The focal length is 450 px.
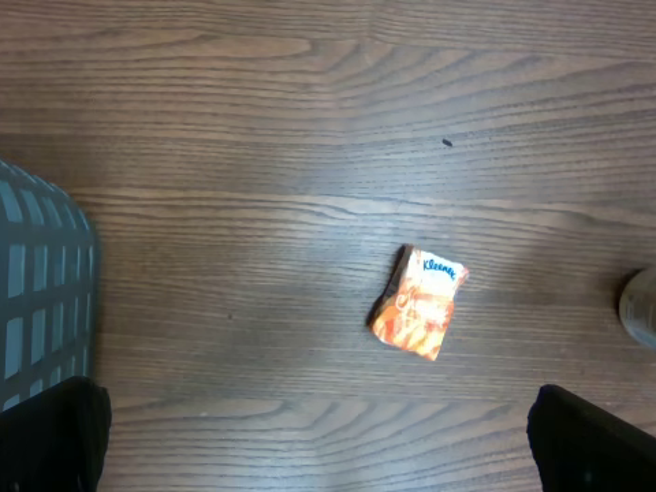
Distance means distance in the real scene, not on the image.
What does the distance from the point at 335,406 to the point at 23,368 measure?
0.221 metres

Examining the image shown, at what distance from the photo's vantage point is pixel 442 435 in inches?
14.16

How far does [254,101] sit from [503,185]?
20.9cm

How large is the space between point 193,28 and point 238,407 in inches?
11.83

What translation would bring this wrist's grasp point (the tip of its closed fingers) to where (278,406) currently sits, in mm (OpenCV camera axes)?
(-36, 93, 255)

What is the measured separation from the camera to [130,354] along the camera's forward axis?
0.342m

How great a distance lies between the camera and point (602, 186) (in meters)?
0.367

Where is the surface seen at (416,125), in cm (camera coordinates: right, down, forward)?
(7.0, -9.6, 35.6)

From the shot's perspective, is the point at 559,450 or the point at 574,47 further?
the point at 574,47

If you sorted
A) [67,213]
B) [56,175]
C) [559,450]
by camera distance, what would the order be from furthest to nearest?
[56,175] > [67,213] > [559,450]

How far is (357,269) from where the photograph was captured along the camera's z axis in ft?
1.160

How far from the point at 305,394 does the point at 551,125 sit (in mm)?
294

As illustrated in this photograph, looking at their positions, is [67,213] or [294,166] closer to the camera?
[67,213]

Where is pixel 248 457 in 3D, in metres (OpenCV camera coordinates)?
(-0.064, 0.168, 0.349)

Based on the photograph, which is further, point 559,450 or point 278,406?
point 278,406

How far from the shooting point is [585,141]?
0.366 meters

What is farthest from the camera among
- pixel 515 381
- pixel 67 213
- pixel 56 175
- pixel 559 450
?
pixel 515 381

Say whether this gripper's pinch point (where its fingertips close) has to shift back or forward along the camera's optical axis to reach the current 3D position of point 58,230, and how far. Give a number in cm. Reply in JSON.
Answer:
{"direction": "forward", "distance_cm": 15.0}

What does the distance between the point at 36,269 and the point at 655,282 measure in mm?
406

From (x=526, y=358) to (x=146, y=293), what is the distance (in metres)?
0.309

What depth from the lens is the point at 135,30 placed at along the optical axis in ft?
1.115

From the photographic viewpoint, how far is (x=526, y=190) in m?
0.362

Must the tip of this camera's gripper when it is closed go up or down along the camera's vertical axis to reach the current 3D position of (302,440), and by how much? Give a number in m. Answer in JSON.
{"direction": "down", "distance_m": 0.121}

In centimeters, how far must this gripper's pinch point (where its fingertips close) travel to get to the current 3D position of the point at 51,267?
20.3

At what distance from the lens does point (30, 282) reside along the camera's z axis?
21.2 cm

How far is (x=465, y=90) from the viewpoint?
1.175 feet

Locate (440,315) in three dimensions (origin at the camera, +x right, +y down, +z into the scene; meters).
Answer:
(0.082, 0.050, 0.326)
